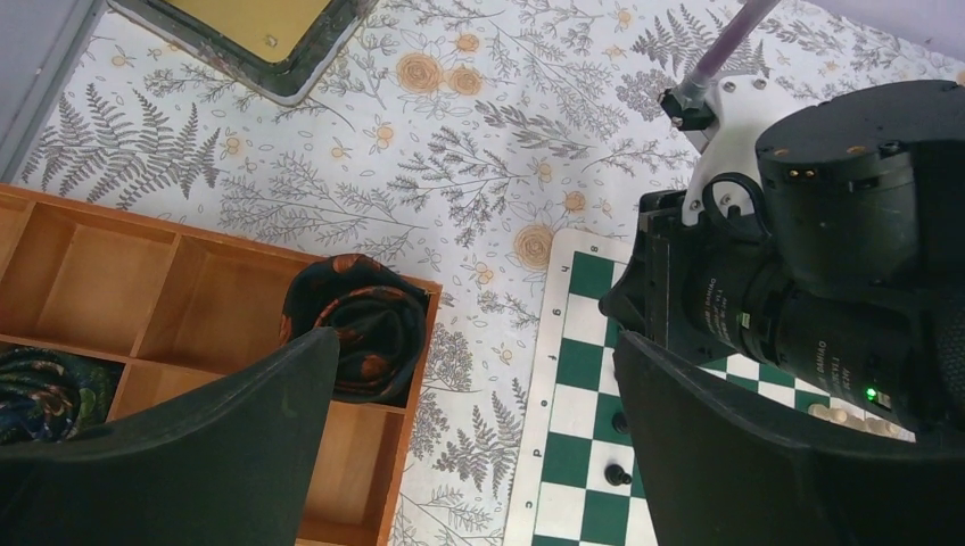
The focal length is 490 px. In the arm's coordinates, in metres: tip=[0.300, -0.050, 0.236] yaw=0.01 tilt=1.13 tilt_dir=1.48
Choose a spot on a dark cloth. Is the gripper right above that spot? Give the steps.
Dark cloth: at (349, 296)
Spot straight below the gripper: (425, 372)
Offset right in the image ≈ -0.050 m
Offset up in the image ≈ 0.045 m
Image right, in the arm's axes = (cos(yaw), sin(yaw)) = (cos(0.01), sin(0.01)) = (1.000, 0.010)
Image up, in the arm's axes = (-sin(yaw), cos(yaw)) = (-0.010, 1.000)
Move = offset right × image right + offset up × image up = -0.050 × (1.000, 0.010) + 0.045 × (-0.010, 1.000) = (-0.050, 0.044) m
New position = tip + move = (0.300, -0.050) + (-0.050, 0.044) = (0.250, -0.006) m
Length of the move = √((-0.050)² + 0.044²) = 0.067 m
Lined up (within 0.02 m)? 0.067 ≥ 0.02, so no
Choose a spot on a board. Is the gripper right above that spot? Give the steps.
Board: at (571, 509)
Spot straight below the gripper: (425, 372)
Offset right in the image ≈ 0.118 m
Offset up in the image ≈ -0.098 m
Image right, in the arm's axes = (cos(yaw), sin(yaw)) = (cos(0.01), sin(0.01)) = (1.000, 0.010)
Image up, in the arm's axes = (-sin(yaw), cos(yaw)) = (-0.010, 1.000)
Move = offset right × image right + offset up × image up = 0.118 × (1.000, 0.010) + (-0.098) × (-0.010, 1.000) = (0.119, -0.097) m
New position = tip + move = (0.300, -0.050) + (0.119, -0.097) = (0.419, -0.147) m
Length of the move = √(0.119² + (-0.097)²) = 0.154 m
Lined up (within 0.02 m)? 0.154 ≥ 0.02, so no
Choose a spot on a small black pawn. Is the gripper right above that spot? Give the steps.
Small black pawn: at (618, 478)
Spot straight below the gripper: (425, 372)
Offset right in the image ≈ 0.154 m
Offset up in the image ≈ -0.077 m
Image right, in the arm's axes = (cos(yaw), sin(yaw)) = (cos(0.01), sin(0.01)) = (1.000, 0.010)
Image up, in the arm's axes = (-sin(yaw), cos(yaw)) = (-0.010, 1.000)
Move = offset right × image right + offset up × image up = 0.154 × (1.000, 0.010) + (-0.077) × (-0.010, 1.000) = (0.155, -0.075) m
New position = tip + move = (0.300, -0.050) + (0.155, -0.075) = (0.455, -0.125) m
Length of the move = √(0.155² + (-0.075)²) = 0.172 m
Lined up (within 0.02 m)? 0.172 ≥ 0.02, so no
